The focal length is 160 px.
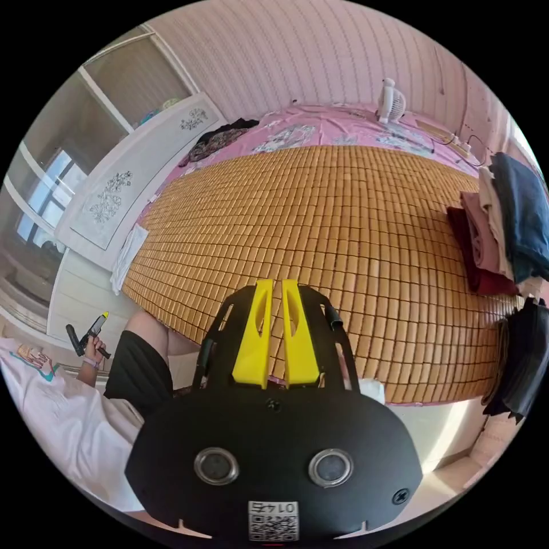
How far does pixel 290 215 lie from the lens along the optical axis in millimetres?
427

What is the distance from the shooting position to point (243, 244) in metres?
0.43

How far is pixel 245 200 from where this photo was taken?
0.52m

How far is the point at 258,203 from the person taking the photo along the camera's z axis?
48.9 cm

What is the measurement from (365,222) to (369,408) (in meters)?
0.41

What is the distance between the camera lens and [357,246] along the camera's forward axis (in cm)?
32.6

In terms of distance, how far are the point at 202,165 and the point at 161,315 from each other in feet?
3.16

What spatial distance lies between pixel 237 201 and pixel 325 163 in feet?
1.16

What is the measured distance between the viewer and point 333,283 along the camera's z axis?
31.6 centimetres

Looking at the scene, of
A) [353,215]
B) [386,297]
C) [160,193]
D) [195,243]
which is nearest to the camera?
[386,297]

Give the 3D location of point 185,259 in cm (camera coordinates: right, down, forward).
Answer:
(-29.4, -6.4, 49.1)

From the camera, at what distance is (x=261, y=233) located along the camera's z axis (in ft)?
1.41

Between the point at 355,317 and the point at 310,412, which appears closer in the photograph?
the point at 310,412

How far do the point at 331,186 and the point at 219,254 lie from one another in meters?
0.40

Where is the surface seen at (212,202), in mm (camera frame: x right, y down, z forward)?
(-244, -307, 579)

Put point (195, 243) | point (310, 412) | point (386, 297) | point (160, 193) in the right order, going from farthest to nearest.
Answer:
point (160, 193), point (195, 243), point (386, 297), point (310, 412)

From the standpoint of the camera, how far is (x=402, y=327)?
0.782 feet

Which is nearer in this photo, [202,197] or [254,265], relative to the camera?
[254,265]

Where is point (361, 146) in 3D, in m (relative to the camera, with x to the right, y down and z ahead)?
(0.372, -0.551, 0.469)

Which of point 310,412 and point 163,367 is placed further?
point 163,367

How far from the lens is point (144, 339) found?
39.3 centimetres

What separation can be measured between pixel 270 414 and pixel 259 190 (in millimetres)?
599

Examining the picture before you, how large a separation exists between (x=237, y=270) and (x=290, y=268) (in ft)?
0.45
